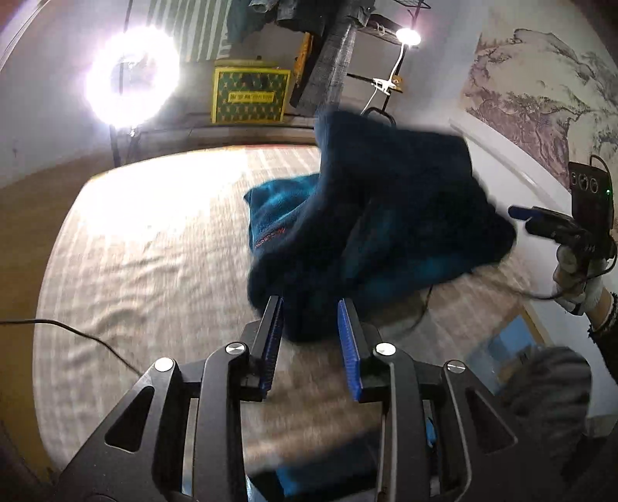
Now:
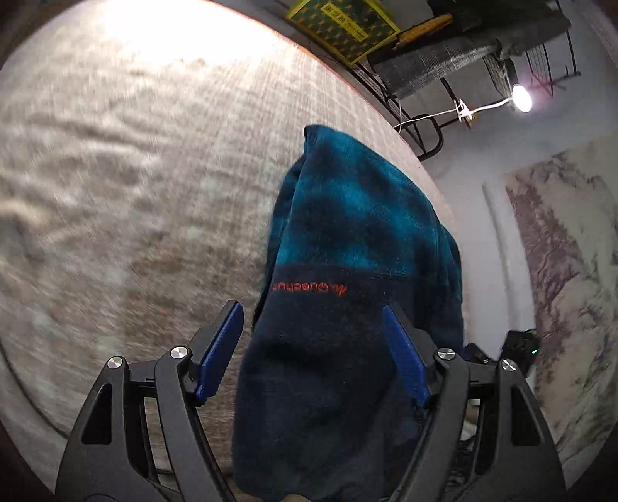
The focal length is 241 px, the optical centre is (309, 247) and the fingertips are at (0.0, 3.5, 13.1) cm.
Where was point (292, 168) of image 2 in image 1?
[249, 226]
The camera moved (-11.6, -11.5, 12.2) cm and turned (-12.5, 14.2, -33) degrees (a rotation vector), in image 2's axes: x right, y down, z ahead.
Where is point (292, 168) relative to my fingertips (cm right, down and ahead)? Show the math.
Same point in image 1: (249, 226)
Lens distortion: small
With the camera's turn undone = (249, 226) rotated by (12.5, -14.2, 33) degrees = (219, 116)
Disparity in x = 219 - 292 = -73 px
Pixels from centre = 219 - 309 = -90 px
Depth = (focal length * move right - pixels from centre * move ahead) / disparity = (241 * (-11.6) - (-90) * 12.2) / (-73) = (-2795.6 - (-1098)) / (-73) = -1697.6 / (-73) = 23.3 cm
Right of the camera ~ -1.6 cm
Down from the camera ~ -7.9 cm
From the fingertips = (right, down, depth) - fingertips = (-1.6, -7.9, 23.3) - (0.0, 3.5, 13.1) = (-1.6, -11.4, 10.2) cm
Between the fingers? no
